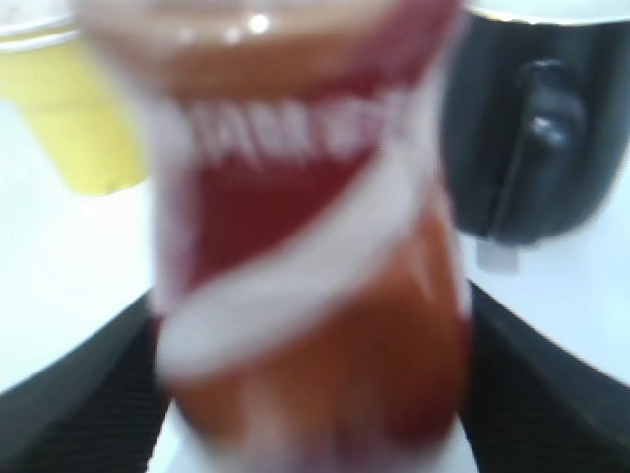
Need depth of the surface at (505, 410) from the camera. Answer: Around 72mm
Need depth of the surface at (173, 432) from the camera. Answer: Around 99mm
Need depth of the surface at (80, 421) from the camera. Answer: Around 68mm
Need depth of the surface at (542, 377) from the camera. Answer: Around 77mm
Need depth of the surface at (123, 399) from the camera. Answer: Around 76mm
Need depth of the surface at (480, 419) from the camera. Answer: Around 82mm
